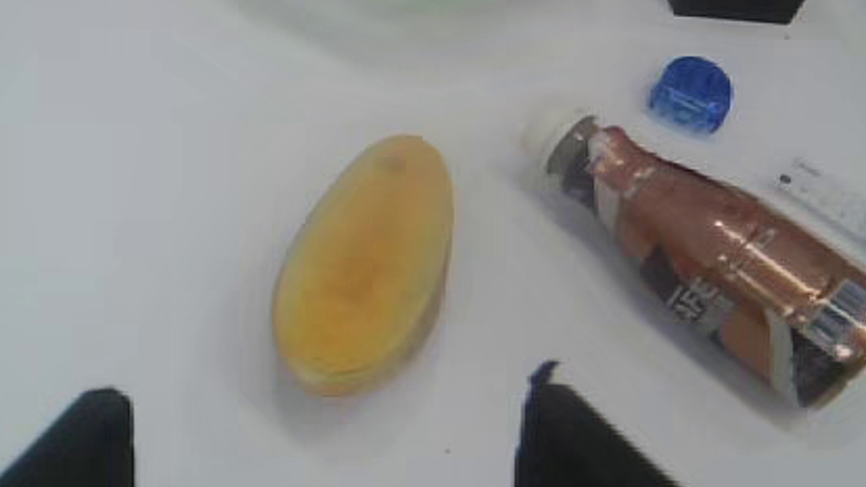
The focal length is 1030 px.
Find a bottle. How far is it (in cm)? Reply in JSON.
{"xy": [768, 291], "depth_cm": 40.0}
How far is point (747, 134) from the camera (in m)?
0.528
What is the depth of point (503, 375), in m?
0.417
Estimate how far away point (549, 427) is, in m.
0.106
